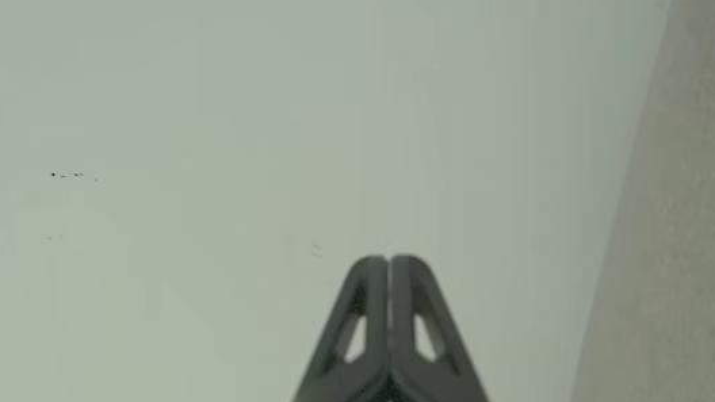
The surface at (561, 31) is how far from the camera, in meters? approximately 0.565 meters
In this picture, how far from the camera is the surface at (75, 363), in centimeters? approximately 76.4 centimeters
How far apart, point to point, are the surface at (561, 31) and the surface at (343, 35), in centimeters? approximately 18.7 centimeters
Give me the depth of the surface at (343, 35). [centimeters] approximately 58.1 centimeters
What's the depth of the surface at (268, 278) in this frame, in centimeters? approximately 70.7 centimeters
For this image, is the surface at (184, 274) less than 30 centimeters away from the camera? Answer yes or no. no
